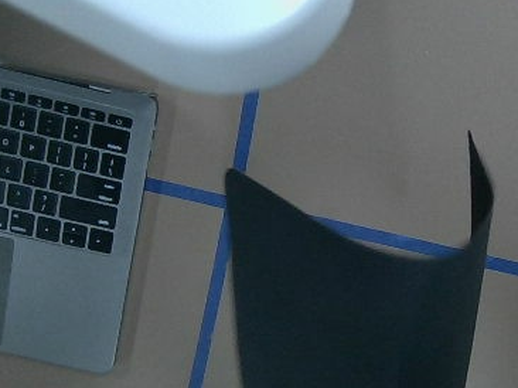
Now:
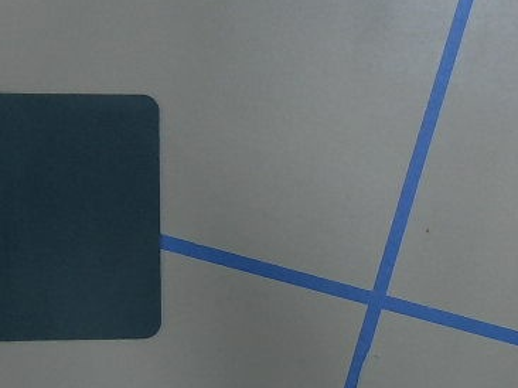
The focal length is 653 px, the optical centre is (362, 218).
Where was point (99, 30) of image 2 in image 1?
[495, 83]
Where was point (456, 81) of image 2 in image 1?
out of view
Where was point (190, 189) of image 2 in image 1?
out of view
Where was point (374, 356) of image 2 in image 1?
out of view
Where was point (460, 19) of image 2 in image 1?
out of view
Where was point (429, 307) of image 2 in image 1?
out of view
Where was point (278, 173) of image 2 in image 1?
out of view
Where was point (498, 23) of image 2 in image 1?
out of view
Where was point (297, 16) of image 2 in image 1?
out of view
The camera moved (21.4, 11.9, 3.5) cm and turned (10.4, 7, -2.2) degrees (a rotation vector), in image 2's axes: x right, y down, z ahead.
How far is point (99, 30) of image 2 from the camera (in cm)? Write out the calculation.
Same point in image 1: (495, 83)
Lens distortion: small
Corrected for the turn = (495, 83) rotated by (-10.4, -7, 2.2) degrees = (414, 208)
Parallax in x = 414 - 99 = 315 px
Pixels from centre = 414 - 362 = 52 px
Depth = (focal length × move right - pixels from centre × move ahead) / parallax = (653 × 21.4 - 52 × 3.5) / 315 = (13974.2 - 182) / 315 = 13792.2 / 315 = 43.8 cm
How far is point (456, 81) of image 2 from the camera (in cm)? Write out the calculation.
Same point in image 1: out of view, so can't triangulate
Depth ≈ 46.1 cm
